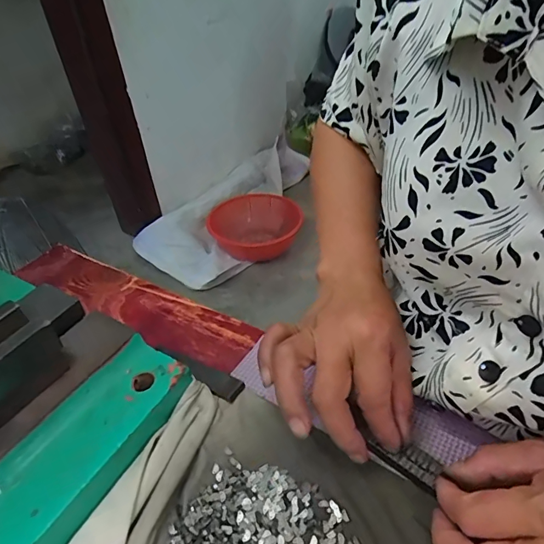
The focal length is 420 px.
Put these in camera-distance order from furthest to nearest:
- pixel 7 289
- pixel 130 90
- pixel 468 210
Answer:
pixel 130 90 > pixel 7 289 > pixel 468 210

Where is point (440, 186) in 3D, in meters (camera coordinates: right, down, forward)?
(0.096, -0.049, 0.238)

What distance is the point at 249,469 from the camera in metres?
0.276

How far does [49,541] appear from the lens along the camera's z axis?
218mm

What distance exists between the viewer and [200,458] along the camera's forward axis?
278 millimetres

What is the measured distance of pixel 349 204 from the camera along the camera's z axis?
0.376 metres

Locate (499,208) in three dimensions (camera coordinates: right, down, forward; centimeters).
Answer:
(11.7, -3.3, 21.5)

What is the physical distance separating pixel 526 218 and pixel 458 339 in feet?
0.292

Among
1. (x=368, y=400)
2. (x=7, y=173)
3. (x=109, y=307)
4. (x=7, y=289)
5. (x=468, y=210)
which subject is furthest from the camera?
(x=7, y=173)

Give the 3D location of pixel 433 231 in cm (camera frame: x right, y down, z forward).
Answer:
(9.3, -2.3, 24.1)

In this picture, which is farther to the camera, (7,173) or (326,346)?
(7,173)

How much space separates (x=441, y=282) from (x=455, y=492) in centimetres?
11.6

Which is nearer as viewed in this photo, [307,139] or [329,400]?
[329,400]

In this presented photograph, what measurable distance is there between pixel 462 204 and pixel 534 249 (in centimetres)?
4.5

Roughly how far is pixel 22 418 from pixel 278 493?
0.161 m

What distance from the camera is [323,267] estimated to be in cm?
33.5

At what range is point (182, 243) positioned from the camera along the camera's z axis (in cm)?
182.9

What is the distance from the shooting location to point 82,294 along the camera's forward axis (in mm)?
432

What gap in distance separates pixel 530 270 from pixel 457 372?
8.1 centimetres

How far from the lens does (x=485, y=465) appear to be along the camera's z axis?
0.785 feet

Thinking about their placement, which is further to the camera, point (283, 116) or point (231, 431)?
point (283, 116)

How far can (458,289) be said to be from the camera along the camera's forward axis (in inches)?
9.73

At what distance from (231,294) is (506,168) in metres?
1.365
